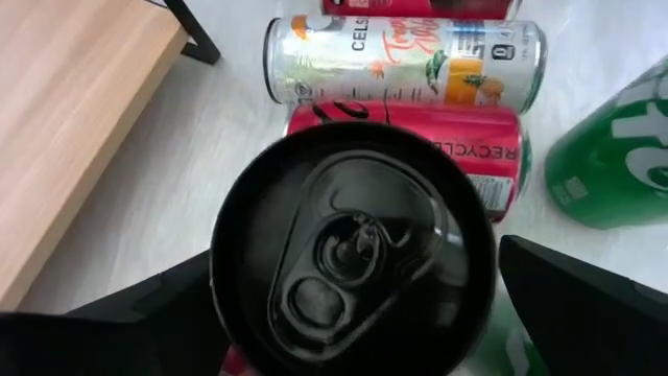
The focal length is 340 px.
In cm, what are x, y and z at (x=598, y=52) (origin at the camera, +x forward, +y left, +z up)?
(23.1, -18.1, 9.6)

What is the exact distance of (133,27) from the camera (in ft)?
0.748

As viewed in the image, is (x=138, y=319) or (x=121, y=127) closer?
(x=138, y=319)

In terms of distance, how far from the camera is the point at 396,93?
0.201 metres

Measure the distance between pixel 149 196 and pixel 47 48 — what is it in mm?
122

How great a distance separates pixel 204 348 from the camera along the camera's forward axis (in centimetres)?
7.5

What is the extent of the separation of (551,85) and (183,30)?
25.4 centimetres

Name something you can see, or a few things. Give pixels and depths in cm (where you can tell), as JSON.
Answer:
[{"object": "red can", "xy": [458, 157]}, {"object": "green can", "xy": [612, 151], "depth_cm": 14.8}, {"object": "pale slim can", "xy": [402, 60], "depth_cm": 19.4}, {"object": "upright black can", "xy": [353, 249], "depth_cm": 7.4}]

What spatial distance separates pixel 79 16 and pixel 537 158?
12.97 inches

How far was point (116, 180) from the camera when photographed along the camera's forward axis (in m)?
0.255

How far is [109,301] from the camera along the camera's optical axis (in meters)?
0.063

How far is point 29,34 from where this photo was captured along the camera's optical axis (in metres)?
0.238

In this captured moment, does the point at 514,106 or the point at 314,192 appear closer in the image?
the point at 314,192

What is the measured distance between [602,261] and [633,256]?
17 millimetres

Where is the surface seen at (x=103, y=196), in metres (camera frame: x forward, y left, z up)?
(0.253, 0.176, -0.004)

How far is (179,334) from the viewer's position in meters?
0.066

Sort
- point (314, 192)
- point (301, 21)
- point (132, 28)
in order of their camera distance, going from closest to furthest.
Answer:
point (314, 192), point (301, 21), point (132, 28)

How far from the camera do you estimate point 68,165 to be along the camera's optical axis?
207 mm
